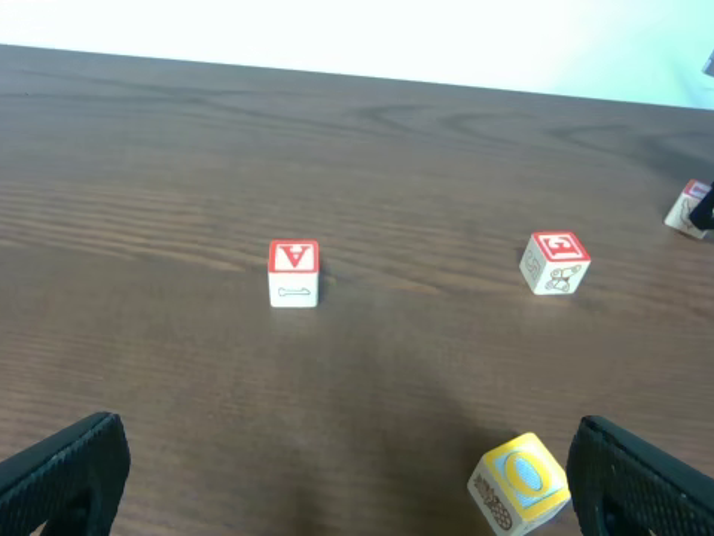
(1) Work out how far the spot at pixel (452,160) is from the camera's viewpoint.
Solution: 17.8 in.
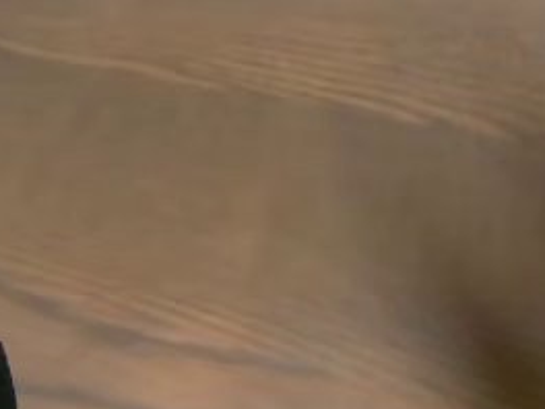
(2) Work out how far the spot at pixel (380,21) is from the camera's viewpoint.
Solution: 20.1 in.
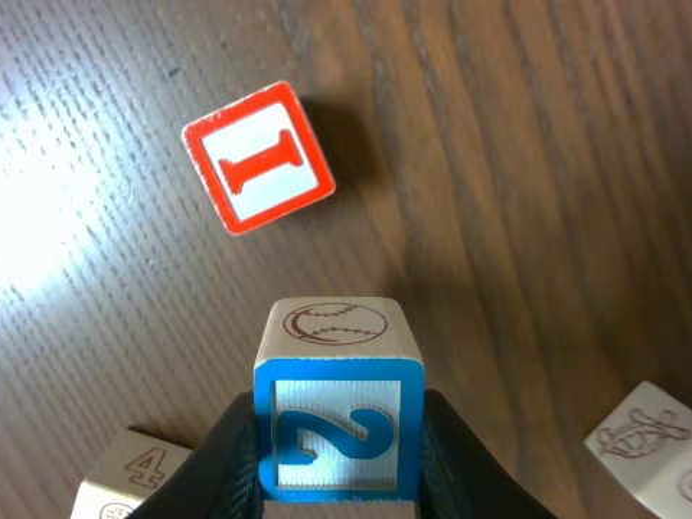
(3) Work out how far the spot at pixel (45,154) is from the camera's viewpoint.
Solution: 5.5 in.
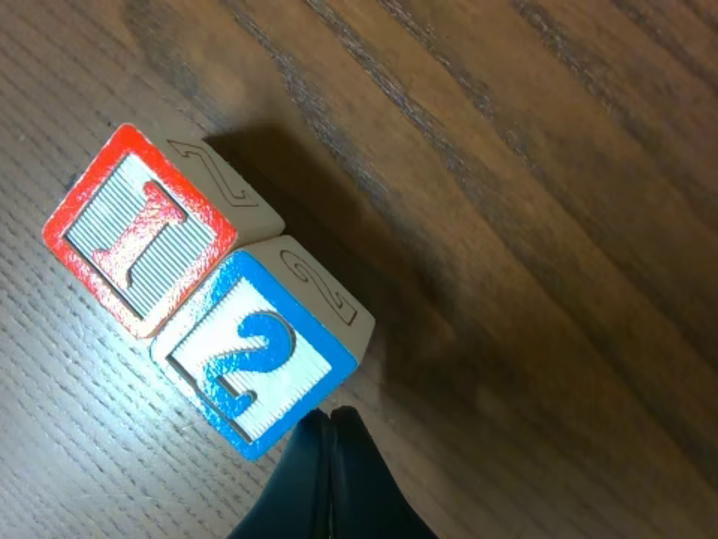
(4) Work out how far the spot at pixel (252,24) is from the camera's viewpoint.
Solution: 4.2 in.
